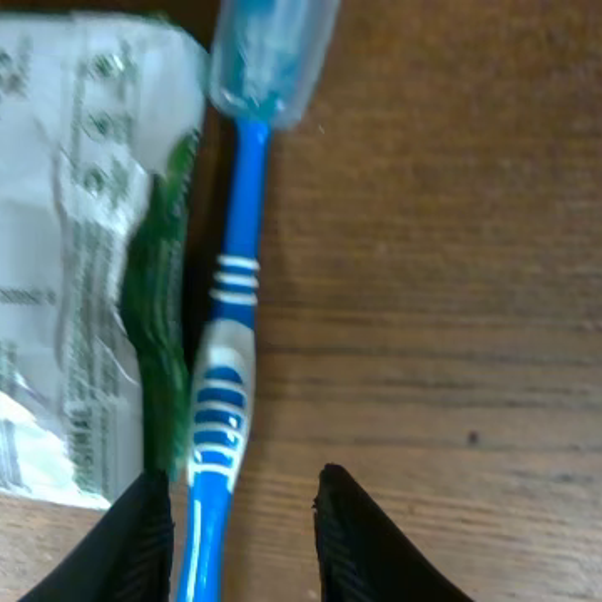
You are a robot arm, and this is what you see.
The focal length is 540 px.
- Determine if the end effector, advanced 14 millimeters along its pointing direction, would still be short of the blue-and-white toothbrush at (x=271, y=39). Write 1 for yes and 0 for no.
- 1
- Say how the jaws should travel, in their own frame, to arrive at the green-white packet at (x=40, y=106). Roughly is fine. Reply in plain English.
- To touch the green-white packet at (x=40, y=106), the robot must shift its gripper 32 millimeters to the left, 63 millimeters up and 19 millimeters forward.
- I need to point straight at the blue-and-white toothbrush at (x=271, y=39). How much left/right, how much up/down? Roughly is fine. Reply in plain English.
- The horizontal and vertical correction to target the blue-and-white toothbrush at (x=271, y=39) is 5 millimeters to the right and 72 millimeters up.
